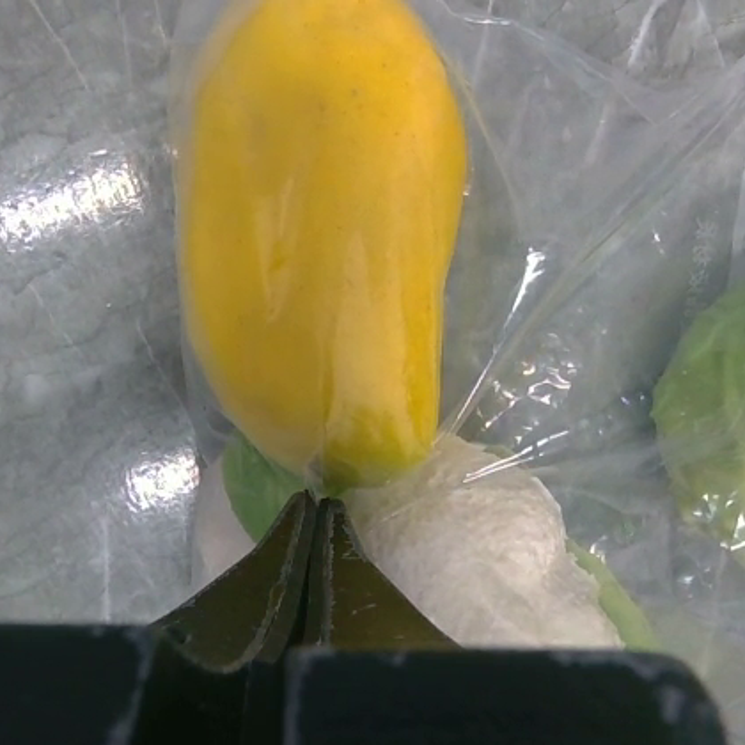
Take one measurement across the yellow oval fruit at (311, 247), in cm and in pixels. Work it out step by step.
Physical size ≈ 5.6 cm
Edge pixels: (180, 247), (453, 247)
Size in the image = 453 - 180 = 273 px
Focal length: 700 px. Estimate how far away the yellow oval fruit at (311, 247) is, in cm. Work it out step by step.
Distance from the camera = focal length × physical size / size in the image = 700 × 5.6 / 273 = 14.4 cm
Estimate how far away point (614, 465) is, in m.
0.246
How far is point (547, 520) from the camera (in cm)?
16.7
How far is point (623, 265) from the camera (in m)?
0.225
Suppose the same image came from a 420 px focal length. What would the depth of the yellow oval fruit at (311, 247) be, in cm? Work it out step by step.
Distance from the camera = focal length × physical size / size in the image = 420 × 5.6 / 273 = 8.6 cm
